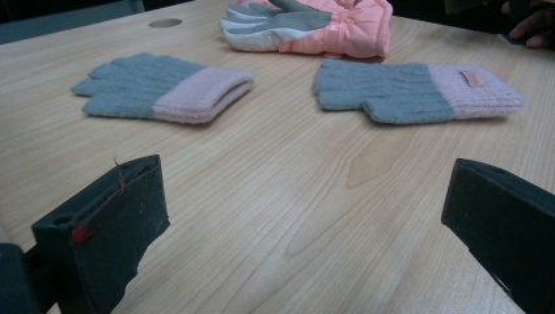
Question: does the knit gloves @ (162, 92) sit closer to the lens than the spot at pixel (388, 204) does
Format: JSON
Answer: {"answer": false}

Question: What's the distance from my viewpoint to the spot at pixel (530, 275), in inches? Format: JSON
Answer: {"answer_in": 2.5}

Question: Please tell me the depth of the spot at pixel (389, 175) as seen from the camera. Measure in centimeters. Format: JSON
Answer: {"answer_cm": 17.8}

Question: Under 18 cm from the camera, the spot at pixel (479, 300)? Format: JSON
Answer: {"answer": true}

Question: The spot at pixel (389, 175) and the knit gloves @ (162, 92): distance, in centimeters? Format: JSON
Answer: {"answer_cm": 19.3}

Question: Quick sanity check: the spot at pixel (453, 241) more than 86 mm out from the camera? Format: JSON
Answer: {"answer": true}

